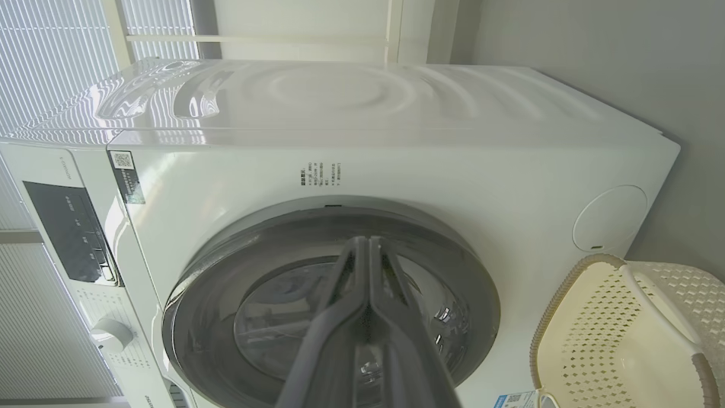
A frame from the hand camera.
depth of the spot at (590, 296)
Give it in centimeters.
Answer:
50.8 centimeters
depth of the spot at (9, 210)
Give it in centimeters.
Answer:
123.7 centimeters
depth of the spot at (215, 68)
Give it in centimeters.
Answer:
61.0 centimeters
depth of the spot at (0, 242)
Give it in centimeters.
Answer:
127.6 centimeters
